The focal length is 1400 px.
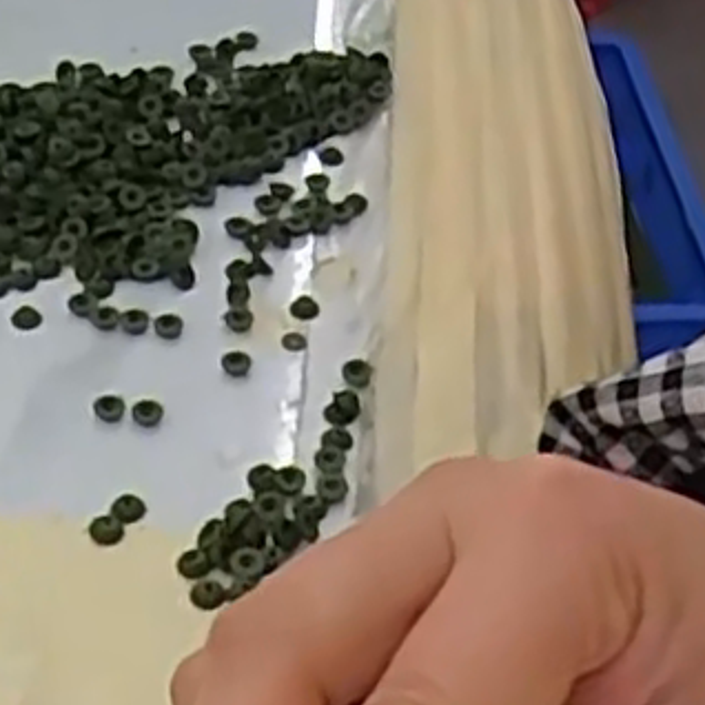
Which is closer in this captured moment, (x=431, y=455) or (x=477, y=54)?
(x=431, y=455)

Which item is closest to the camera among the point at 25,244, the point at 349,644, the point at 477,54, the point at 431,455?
the point at 349,644

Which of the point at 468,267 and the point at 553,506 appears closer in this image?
the point at 553,506

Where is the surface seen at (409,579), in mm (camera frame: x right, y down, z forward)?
(8, 31, 193)

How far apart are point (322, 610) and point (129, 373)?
0.511 feet

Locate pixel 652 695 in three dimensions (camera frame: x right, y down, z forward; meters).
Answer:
(0.042, 0.048, 0.198)

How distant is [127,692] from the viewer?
10.52 inches

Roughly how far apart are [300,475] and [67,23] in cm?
23.8

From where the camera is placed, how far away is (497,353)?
338 mm

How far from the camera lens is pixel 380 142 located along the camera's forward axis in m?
0.404

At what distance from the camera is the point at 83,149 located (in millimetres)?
372

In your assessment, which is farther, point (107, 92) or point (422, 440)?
point (107, 92)

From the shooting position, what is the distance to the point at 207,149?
1.279 feet

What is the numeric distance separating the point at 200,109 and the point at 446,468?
21.8cm

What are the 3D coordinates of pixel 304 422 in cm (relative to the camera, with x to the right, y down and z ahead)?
(-1.1, 1.6, 32.7)

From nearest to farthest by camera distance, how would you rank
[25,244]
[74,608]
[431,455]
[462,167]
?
[74,608]
[431,455]
[25,244]
[462,167]

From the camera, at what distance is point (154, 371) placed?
1.089 ft

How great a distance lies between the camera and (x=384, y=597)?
19.1 centimetres

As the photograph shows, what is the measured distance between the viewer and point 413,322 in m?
0.346

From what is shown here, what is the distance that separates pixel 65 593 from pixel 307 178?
0.489 ft

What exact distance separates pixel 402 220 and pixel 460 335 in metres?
0.050

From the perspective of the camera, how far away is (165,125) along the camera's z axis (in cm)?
40.0

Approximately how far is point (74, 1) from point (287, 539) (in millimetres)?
251
